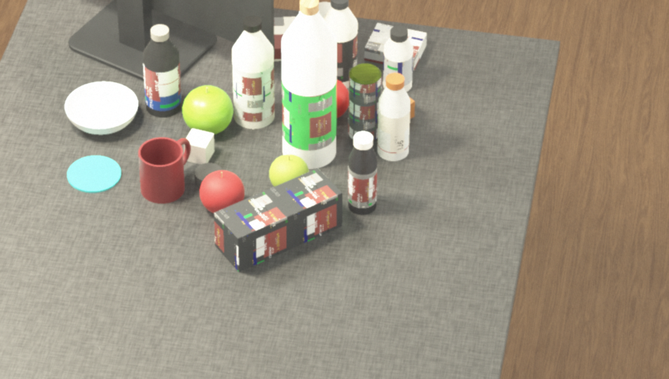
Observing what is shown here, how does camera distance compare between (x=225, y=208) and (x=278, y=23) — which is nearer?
(x=225, y=208)

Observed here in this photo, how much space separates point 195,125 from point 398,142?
338mm

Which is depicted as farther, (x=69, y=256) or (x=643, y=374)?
(x=643, y=374)

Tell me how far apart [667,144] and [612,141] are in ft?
0.39

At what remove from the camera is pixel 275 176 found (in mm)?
3974

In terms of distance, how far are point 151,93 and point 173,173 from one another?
0.22 metres

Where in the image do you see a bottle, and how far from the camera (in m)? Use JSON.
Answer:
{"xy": [253, 76], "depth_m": 4.052}

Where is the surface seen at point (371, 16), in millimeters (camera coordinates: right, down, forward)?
(85, -403, 5736)

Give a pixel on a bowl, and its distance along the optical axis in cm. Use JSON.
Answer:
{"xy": [101, 107], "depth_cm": 415.9}

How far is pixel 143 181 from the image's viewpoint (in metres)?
3.97

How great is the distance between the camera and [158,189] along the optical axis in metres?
3.97

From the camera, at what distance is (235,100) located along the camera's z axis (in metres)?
4.11

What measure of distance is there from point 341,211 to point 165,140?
313 mm

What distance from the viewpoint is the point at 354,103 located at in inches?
159.28

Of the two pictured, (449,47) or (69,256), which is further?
(449,47)

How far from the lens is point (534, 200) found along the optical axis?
5.26 metres

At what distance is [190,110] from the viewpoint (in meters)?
4.07

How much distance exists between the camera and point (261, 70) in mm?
4047

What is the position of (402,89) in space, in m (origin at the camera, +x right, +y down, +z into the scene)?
(0.110, -0.161, 3.992)
